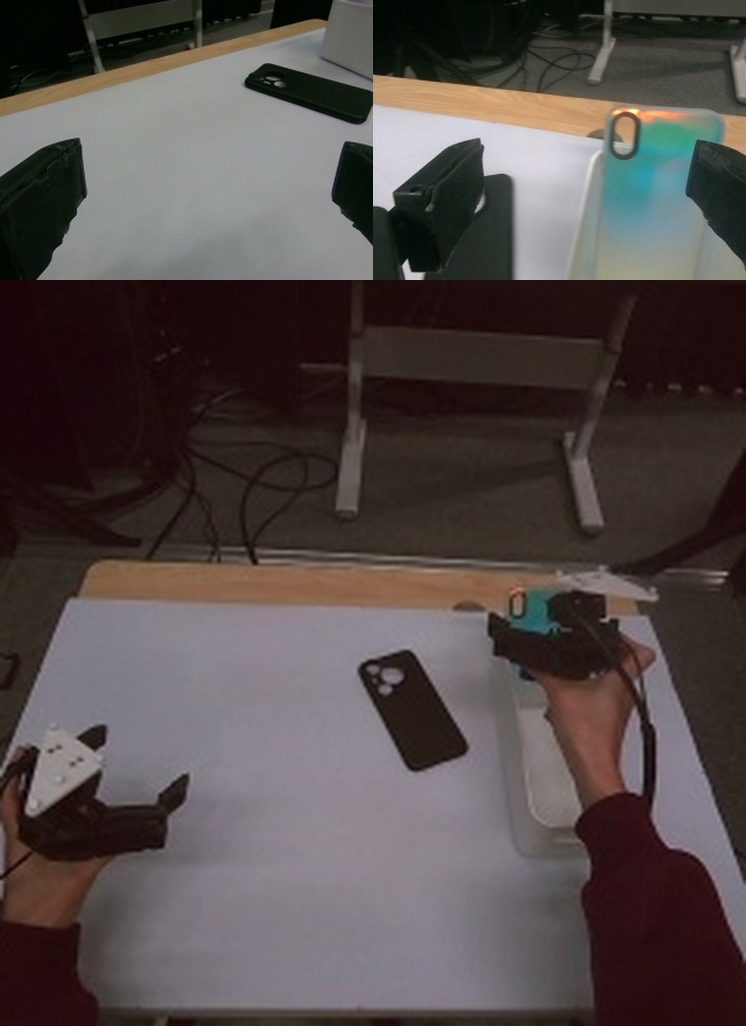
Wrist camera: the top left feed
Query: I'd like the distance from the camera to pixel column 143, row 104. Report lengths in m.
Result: 0.348 metres
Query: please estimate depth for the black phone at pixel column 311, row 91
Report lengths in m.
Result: 0.342 metres
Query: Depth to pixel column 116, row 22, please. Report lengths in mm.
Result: 1556 millimetres
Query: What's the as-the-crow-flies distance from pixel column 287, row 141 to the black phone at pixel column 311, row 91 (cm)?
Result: 10.5 centimetres
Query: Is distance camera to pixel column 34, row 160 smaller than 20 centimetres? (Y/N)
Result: Y
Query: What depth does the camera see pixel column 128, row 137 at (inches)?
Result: 11.7 inches
